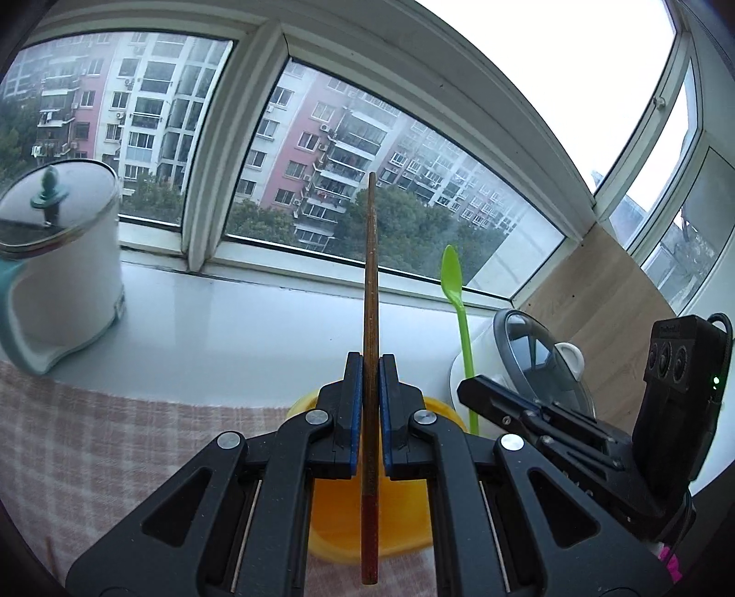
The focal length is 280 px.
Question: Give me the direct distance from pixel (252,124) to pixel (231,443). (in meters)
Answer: Around 0.338 meters.

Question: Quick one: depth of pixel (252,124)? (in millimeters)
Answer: 277 millimeters, roughly.

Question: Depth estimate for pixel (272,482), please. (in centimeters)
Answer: Roughly 5.2 centimeters.

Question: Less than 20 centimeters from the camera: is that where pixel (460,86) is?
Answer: No

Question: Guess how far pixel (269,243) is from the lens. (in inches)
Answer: I'd say 17.4 inches.

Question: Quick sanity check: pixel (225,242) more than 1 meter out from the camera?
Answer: No

